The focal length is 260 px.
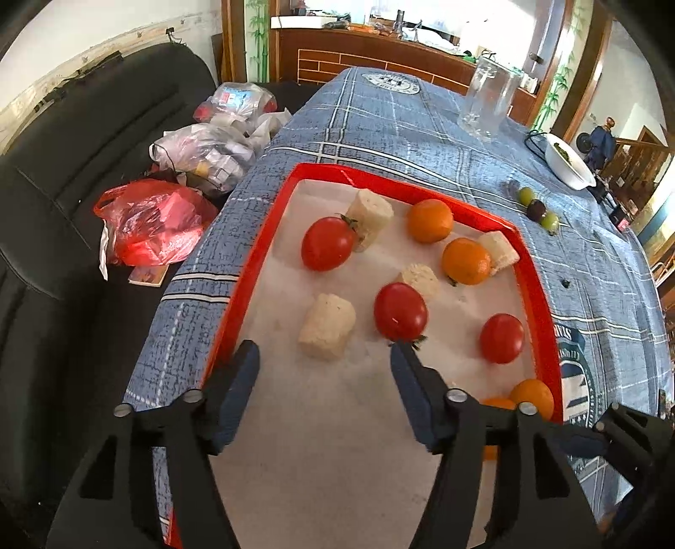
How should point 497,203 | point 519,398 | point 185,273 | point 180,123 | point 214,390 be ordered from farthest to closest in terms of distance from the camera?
1. point 180,123
2. point 497,203
3. point 185,273
4. point 519,398
5. point 214,390

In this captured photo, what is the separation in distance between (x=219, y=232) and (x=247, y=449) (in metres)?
0.14

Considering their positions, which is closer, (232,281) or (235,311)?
(235,311)

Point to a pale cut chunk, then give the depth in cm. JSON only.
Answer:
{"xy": [327, 327], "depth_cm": 12.2}

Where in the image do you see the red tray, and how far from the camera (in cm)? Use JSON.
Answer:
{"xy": [531, 290], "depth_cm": 15.8}

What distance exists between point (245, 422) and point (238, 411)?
32 mm

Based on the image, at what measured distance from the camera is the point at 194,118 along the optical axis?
0.72m

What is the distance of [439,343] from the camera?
14.5 centimetres

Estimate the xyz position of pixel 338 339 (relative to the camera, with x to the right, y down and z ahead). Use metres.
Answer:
(0.006, 0.030, 0.123)

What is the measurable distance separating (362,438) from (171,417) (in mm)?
91

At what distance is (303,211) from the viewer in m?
0.18

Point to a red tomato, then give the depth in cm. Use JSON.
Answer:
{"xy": [400, 311], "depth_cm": 12.5}

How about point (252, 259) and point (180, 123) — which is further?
point (180, 123)

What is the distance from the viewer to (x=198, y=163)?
57.2 cm

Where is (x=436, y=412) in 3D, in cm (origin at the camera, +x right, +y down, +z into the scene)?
(3.5, 4.2, 6.8)

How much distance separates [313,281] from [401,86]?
1.639 ft

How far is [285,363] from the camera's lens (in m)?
0.13

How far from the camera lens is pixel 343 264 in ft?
0.54

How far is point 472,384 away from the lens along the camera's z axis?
0.13 meters

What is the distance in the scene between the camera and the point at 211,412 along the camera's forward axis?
0.223ft
